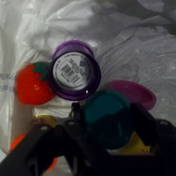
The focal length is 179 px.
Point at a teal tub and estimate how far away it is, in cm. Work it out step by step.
Position in the image: (108, 114)
Opposite edges: (103, 89), (111, 149)
Span in pixels = √((111 − 103)² + (149 − 89)²) = 61 px
Physical span ≈ 5.1 cm
Depth = focal length × physical span / span in pixels = 179 × 5.1 / 61 = 15.0 cm
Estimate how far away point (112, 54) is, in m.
0.200
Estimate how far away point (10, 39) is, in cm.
17.4
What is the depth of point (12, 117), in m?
0.195
